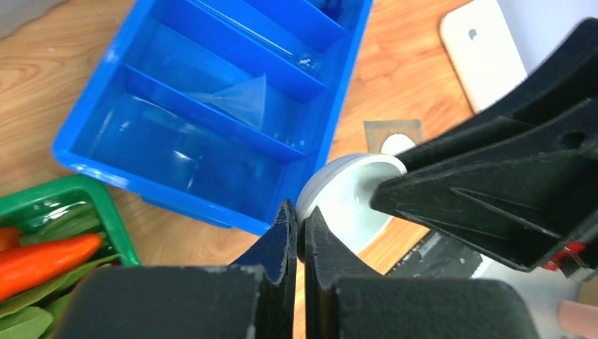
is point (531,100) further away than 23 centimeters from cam no
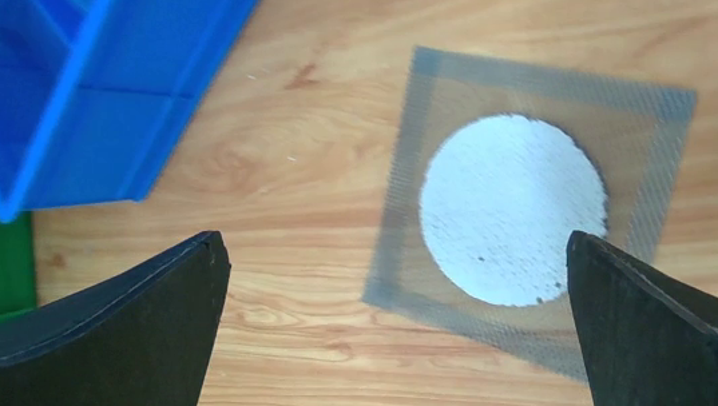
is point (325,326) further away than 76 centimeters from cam no
